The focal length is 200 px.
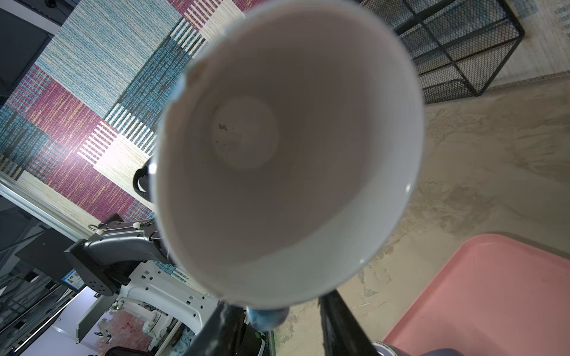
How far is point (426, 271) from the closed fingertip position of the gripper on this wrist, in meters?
0.32

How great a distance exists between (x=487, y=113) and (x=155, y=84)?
86.5 cm

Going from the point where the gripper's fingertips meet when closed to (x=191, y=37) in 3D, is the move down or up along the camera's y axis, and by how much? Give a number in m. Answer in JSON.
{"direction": "up", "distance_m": 0.459}

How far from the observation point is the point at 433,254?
1.035 feet

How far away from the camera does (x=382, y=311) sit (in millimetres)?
322

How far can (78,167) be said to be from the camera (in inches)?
25.49

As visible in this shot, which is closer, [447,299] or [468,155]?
[447,299]

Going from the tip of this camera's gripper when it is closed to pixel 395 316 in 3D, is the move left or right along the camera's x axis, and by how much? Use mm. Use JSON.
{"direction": "right", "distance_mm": 174}

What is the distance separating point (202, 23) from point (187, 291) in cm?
71.4

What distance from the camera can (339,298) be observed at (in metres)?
0.08

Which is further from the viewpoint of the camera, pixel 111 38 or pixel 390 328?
pixel 111 38

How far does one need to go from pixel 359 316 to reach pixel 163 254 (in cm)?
33.6

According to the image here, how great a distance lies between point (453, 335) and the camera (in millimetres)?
239

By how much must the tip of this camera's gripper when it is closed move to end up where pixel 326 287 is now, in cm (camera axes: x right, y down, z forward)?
(1.5, -1.7, -3.0)

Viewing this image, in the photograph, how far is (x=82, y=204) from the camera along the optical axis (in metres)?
0.67

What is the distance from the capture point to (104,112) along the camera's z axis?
2.075 feet

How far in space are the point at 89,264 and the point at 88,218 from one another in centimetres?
44.9

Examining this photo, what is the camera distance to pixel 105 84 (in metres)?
0.62

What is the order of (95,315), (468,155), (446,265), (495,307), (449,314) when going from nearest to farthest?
(495,307), (449,314), (446,265), (468,155), (95,315)

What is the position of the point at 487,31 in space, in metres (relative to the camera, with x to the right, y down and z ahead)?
(0.382, -0.250, 0.372)

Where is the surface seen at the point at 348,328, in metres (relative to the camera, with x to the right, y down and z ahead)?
(0.021, 0.046, 0.064)

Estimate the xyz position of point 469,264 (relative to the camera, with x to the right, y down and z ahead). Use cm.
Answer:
(25.3, 11.2, 26.9)

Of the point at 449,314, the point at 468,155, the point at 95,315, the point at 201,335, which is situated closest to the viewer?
the point at 201,335

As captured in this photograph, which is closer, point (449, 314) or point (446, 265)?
point (449, 314)

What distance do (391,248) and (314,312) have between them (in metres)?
0.21

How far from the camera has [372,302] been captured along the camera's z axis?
0.34 m

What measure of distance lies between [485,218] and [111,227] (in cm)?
59.6
